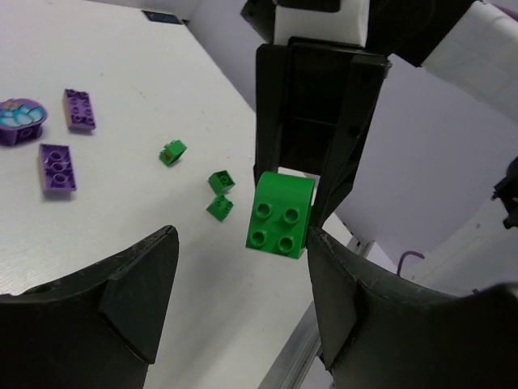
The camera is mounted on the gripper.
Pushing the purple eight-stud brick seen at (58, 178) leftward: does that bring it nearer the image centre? no
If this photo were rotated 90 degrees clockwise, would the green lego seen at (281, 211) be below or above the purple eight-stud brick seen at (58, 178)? below
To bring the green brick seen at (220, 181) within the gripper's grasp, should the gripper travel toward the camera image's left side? yes
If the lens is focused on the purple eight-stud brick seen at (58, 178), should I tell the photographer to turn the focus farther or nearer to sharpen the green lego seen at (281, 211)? nearer
